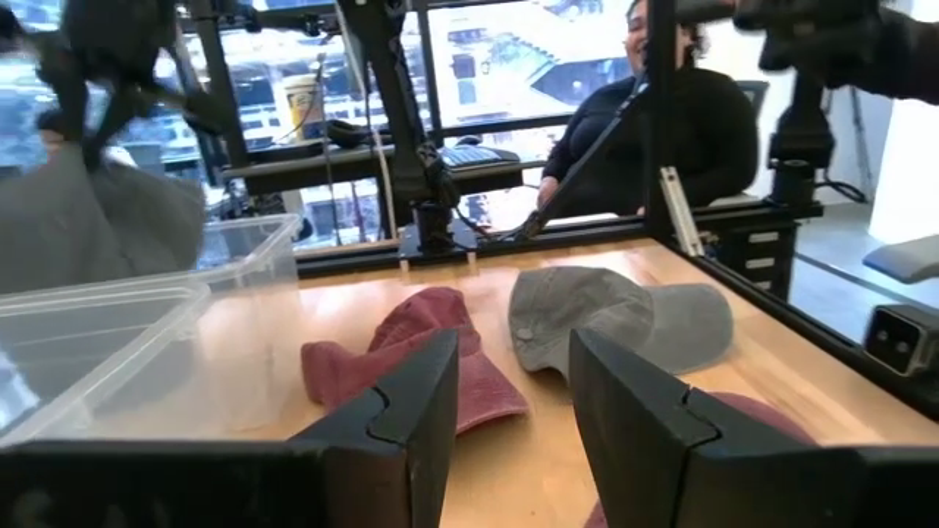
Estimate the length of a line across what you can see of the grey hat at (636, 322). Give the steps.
True size ≈ 21.0 cm
Edge pixels: (509, 322), (732, 322)
Apparent size = 732 - 509 = 223 px
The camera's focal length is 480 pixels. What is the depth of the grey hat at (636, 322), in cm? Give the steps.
Distance from the camera = focal length × true size / apparent size = 480 × 21.0 / 223 = 45.2 cm
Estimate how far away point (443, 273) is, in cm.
71.6
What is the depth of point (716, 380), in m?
0.40
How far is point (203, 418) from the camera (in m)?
0.32
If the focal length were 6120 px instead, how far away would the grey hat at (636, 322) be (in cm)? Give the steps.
Distance from the camera = focal length × true size / apparent size = 6120 × 21.0 / 223 = 576.3 cm
